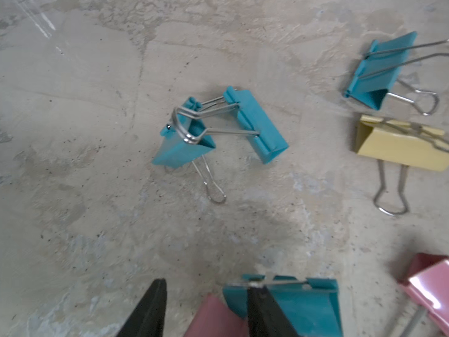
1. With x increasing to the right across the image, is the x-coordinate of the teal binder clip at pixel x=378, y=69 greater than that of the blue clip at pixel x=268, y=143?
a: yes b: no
a
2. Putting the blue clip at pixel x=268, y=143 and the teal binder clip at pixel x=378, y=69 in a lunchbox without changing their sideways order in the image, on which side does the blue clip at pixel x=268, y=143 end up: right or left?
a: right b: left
b
